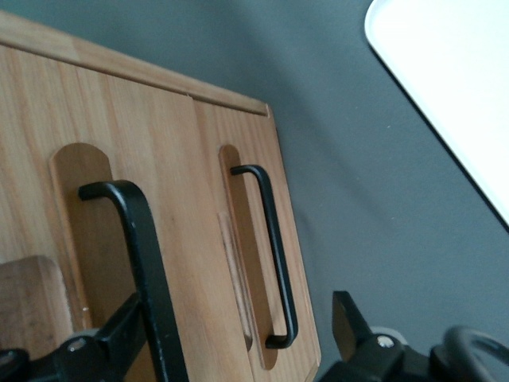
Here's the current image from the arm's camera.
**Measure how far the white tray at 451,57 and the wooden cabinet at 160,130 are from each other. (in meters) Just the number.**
0.289

